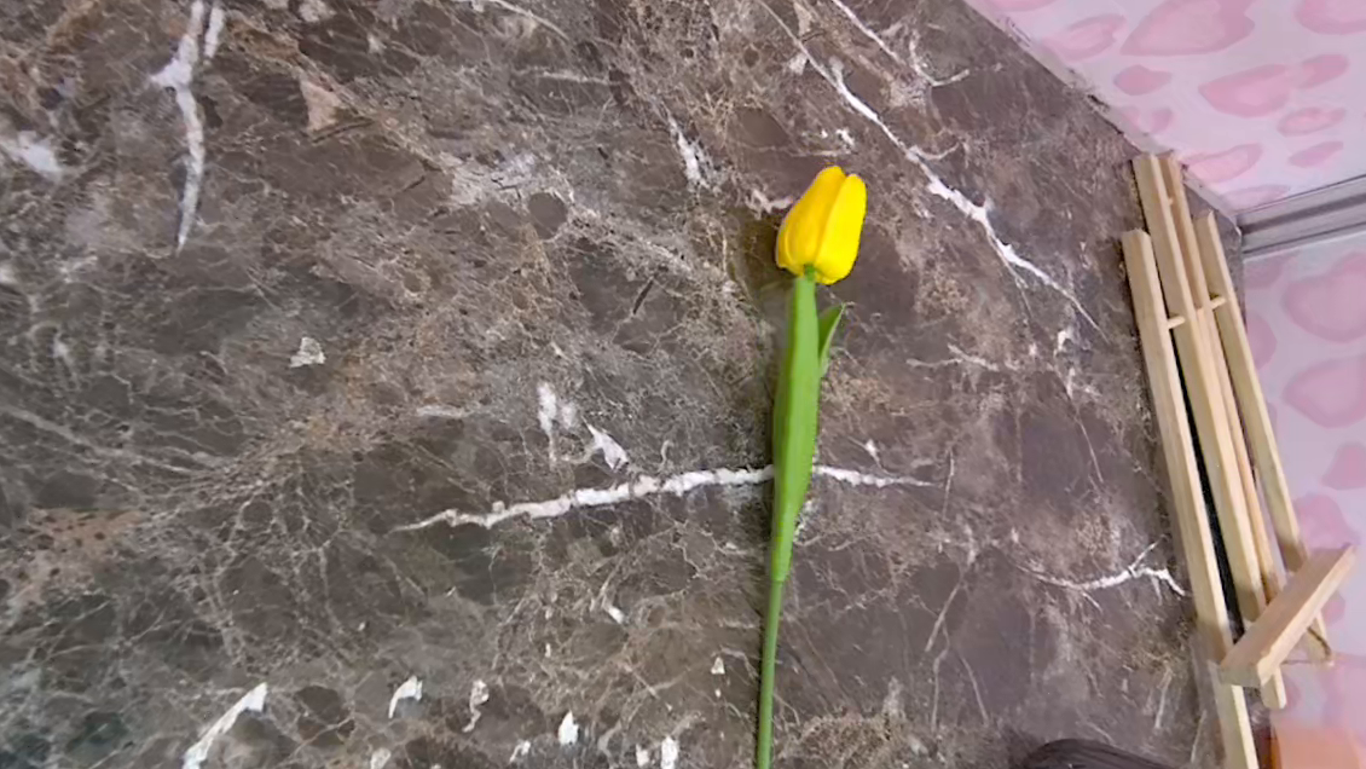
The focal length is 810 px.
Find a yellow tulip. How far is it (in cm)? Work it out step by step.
Location: (831, 210)
Edges: (808, 271), (842, 170)
Apparent span = √((842 - 808)² + (271 - 170)²) = 107 px
Real span ≈ 4.2 cm
Distance = focal length × real span / apparent span = 810 × 4.2 / 107 = 31.8 cm
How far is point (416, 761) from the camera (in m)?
0.249
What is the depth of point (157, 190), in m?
0.227
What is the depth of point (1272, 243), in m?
0.733
